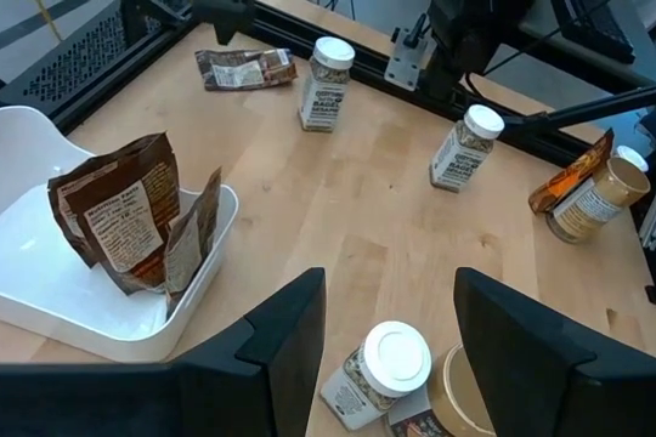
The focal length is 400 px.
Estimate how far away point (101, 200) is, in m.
0.237
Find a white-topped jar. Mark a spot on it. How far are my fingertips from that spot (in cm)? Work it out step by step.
Where the fingertips would meet: pixel (389, 291), depth ≈ 11.0 cm
White-topped jar: pixel (383, 370), depth ≈ 23.4 cm
Forward = object depth − fingertip depth = 23.4 − 11.0 = 12.4 cm
Right of the fingertips ≈ 0.8 cm
Down from the fingertips ≈ 6.9 cm
Total distance = √(forward² + right² + down²) = √(12.4² + 0.8² + 6.9²) = 14.2 cm
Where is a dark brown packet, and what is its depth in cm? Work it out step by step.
Pixel: (137, 188)
Opposite edges: (91, 248), (179, 201)
Size in pixels = √((179 − 91)² + (248 − 201)²) = 100 px
True size ≈ 6.8 cm
Depth = focal length × true size ÷ size in pixels = 400 × 6.8 ÷ 100 = 27.2 cm
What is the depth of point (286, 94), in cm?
53.3
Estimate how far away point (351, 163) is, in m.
0.491
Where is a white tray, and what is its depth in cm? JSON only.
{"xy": [29, 284], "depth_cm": 29.9}
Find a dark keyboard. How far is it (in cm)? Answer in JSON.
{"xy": [594, 30], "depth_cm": 79.4}
